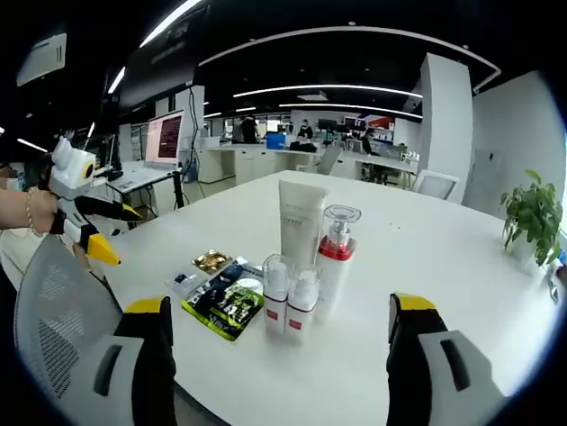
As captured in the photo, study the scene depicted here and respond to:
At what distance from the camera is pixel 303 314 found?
17.8 cm

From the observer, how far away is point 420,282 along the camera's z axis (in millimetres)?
296

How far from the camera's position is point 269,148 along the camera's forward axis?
2901 millimetres

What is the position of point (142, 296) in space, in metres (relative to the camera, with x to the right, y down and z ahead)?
(-0.256, 0.153, 0.252)

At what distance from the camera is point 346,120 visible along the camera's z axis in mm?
4716

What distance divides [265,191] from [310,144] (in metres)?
2.078

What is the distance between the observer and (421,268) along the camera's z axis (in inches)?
13.12

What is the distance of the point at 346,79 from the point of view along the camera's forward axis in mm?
3701

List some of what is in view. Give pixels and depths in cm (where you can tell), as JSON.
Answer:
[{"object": "potted plant", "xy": [532, 213]}, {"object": "white round table", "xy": [427, 258], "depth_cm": 36.7}, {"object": "red collar", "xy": [336, 254], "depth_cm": 19.7}]

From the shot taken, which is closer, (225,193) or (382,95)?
(225,193)

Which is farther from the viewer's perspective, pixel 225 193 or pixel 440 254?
pixel 225 193

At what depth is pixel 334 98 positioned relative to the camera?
480.8cm

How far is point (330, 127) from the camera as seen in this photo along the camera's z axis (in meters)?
4.900

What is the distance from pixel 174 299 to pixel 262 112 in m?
5.907

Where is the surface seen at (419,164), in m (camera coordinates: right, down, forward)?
(2.170, -0.775, 2.390)

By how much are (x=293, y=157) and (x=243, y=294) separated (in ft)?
9.516

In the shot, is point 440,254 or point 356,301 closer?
point 356,301

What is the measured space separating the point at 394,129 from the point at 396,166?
11.384 ft
